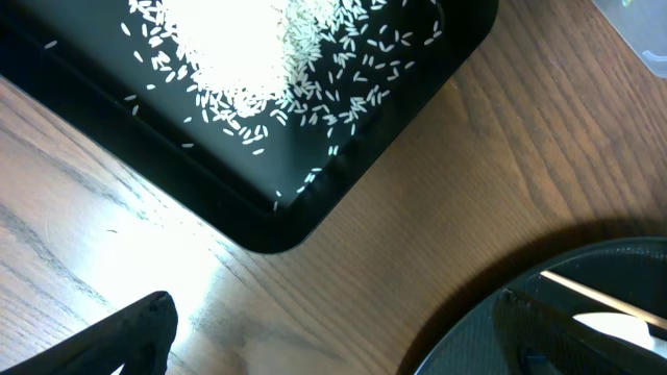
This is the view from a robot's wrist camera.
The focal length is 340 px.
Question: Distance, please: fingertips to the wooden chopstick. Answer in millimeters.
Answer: approx. 251 mm

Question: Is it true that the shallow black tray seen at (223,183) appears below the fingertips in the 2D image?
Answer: no

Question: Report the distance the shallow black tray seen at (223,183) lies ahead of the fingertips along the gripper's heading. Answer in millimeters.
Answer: approx. 113 mm

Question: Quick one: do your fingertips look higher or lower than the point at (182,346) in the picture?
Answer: higher

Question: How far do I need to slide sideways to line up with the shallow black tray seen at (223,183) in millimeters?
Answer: 67 mm left

